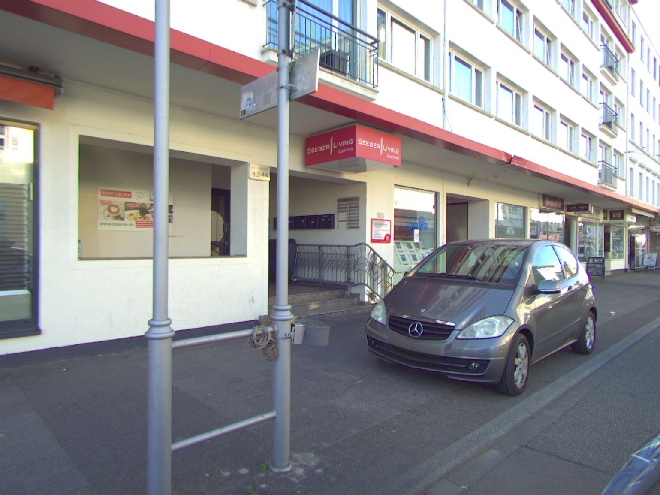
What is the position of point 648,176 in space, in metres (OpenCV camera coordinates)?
(21.60, -4.69, 30.36)

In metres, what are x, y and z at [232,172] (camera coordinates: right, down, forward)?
(-1.67, -1.23, 7.18)

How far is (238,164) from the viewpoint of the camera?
23.3 ft

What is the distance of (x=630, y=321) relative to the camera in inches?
348

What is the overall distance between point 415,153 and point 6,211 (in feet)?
24.9

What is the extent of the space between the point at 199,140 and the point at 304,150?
2.12 metres

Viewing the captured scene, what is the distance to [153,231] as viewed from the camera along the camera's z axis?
306 inches

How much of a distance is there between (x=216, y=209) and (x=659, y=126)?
3727cm

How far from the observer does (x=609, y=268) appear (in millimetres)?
24283

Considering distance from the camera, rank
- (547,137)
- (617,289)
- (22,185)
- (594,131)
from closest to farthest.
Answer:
1. (22,185)
2. (617,289)
3. (547,137)
4. (594,131)

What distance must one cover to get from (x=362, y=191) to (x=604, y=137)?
63.8ft

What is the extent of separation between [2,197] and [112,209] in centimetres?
259

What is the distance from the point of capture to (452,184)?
11652mm

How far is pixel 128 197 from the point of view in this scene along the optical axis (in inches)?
293

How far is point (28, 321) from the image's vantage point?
15.6 feet

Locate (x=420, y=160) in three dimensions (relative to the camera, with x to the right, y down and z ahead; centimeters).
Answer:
(216, -200, 1033)

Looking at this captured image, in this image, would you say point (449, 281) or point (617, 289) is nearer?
point (449, 281)

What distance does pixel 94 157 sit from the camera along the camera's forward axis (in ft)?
23.1

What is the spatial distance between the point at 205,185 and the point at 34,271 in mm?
4116

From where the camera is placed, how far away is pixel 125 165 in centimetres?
742

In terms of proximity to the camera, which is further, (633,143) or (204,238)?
(633,143)

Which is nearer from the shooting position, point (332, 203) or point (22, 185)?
point (22, 185)

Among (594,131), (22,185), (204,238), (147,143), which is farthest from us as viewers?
(594,131)
